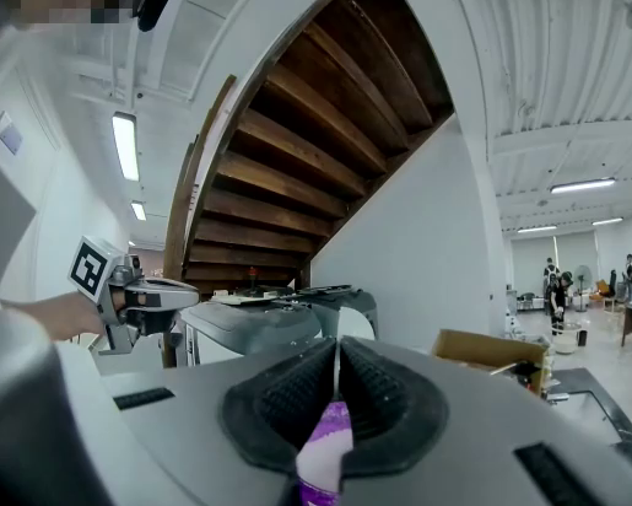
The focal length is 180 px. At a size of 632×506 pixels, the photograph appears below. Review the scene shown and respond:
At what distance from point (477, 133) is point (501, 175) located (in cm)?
143.9

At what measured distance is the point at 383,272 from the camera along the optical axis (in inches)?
57.21

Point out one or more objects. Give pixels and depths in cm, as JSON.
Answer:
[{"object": "wooden staircase underside", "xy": [309, 139], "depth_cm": 109.0}]

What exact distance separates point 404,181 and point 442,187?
319 millimetres

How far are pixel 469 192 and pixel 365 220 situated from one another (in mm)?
885

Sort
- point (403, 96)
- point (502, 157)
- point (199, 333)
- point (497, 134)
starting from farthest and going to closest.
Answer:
point (502, 157), point (497, 134), point (403, 96), point (199, 333)

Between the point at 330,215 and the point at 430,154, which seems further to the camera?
the point at 330,215

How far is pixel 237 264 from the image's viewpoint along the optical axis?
1821mm

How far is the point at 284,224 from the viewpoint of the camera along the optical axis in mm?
1498

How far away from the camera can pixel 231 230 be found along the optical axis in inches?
55.56

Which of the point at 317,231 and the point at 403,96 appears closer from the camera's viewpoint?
the point at 403,96

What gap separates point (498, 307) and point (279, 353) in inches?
73.55

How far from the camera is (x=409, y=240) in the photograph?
1319 mm

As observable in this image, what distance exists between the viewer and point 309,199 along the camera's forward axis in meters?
1.398

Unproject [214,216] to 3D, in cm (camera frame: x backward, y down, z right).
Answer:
(-126.0, -25.4, -74.0)

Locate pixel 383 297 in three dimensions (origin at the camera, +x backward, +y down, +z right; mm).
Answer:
(-1435, 373, 548)

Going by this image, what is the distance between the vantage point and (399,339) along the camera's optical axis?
51.51 inches

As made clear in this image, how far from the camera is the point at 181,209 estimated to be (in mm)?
1366
